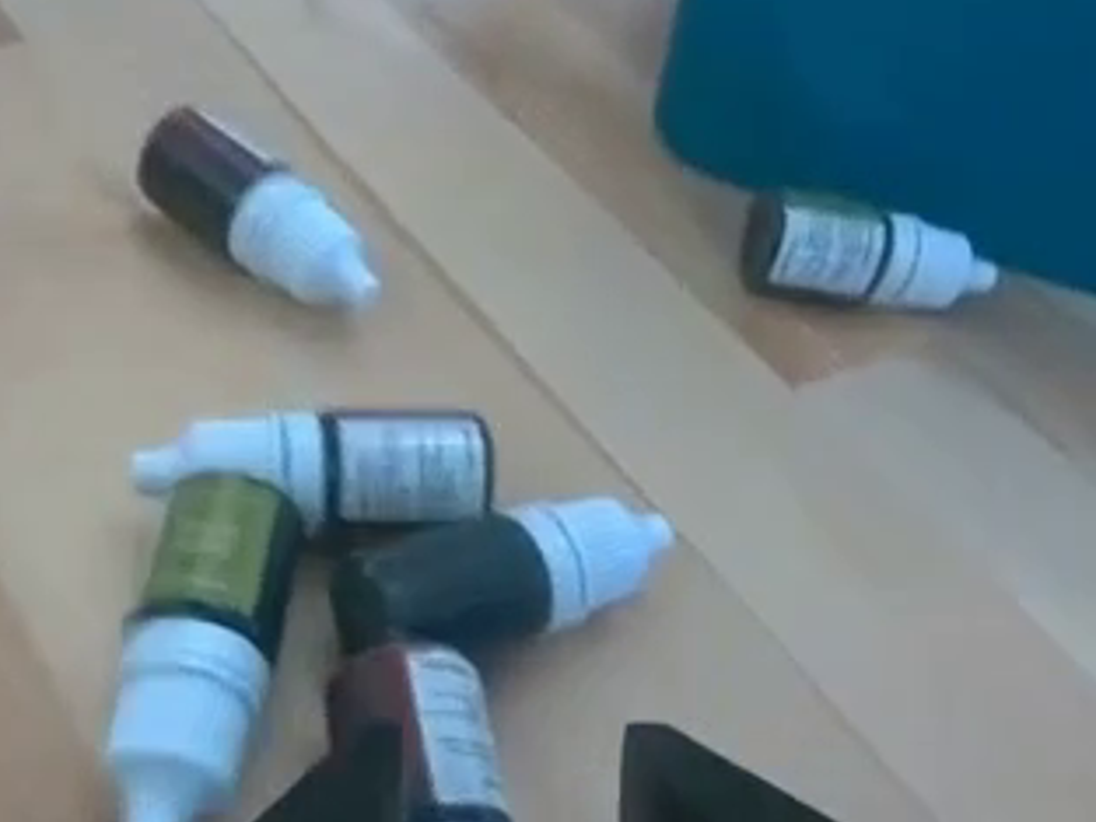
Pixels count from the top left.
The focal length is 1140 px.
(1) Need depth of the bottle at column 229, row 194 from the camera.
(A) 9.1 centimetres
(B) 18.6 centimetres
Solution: (B) 18.6 centimetres
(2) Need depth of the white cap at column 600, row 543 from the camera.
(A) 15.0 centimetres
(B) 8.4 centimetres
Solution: (A) 15.0 centimetres
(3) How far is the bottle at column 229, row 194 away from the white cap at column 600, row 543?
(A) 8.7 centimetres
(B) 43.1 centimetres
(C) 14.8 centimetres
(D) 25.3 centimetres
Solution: (A) 8.7 centimetres
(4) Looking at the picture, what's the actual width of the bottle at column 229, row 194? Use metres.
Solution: 0.017 metres.
